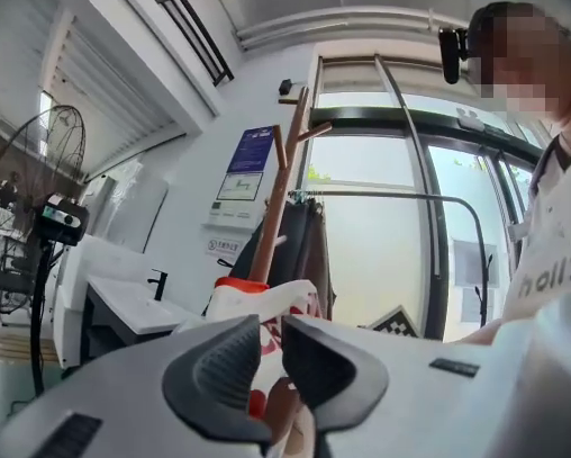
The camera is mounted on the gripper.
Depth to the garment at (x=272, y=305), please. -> 21.1 cm.
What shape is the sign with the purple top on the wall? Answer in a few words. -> A rectangle.
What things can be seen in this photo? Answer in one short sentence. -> There is a gripper, a sink with a black tap, a wooden coat stand, hanging clothes, a fan, glass doors and a person.
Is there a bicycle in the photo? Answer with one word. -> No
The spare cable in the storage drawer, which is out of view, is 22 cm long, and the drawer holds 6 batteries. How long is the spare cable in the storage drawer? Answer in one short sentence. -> The spare cable is 22 cm long.
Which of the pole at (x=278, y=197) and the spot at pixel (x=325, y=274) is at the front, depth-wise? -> The pole at (x=278, y=197).
